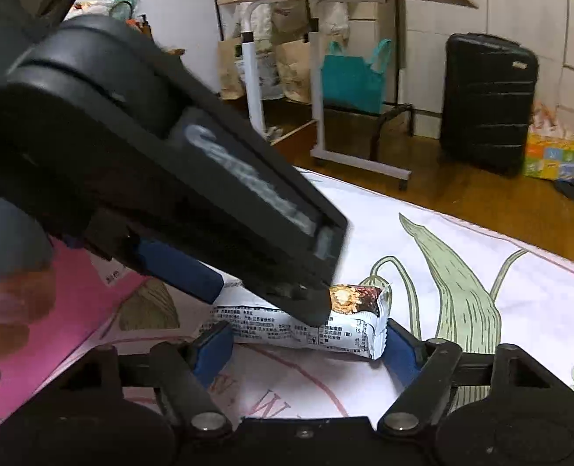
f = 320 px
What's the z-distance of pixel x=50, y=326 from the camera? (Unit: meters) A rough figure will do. 0.15 m.
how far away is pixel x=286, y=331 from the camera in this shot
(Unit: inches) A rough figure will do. 6 in.
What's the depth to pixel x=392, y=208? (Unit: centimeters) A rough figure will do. 26 cm.
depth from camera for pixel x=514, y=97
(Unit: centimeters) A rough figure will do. 90 cm.
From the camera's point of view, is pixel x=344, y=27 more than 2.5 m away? Nope.
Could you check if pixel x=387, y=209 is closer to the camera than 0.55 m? Yep.
